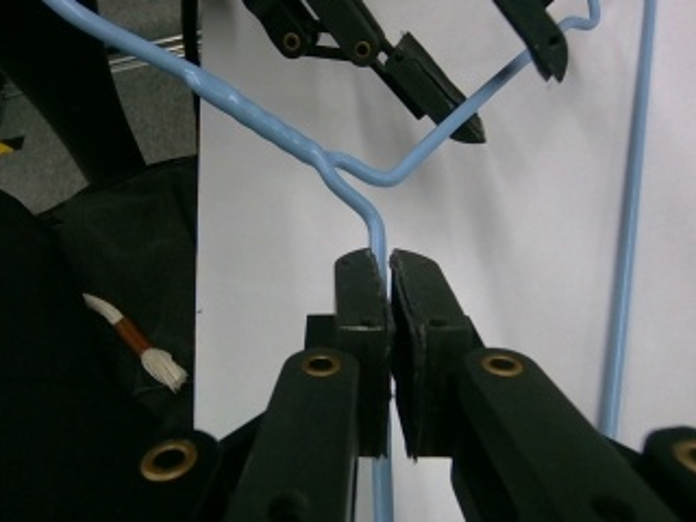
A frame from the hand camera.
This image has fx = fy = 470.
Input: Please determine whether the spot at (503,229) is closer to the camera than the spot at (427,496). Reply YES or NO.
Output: NO
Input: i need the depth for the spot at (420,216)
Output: 0.190 m
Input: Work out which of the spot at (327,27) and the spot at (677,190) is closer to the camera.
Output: the spot at (327,27)
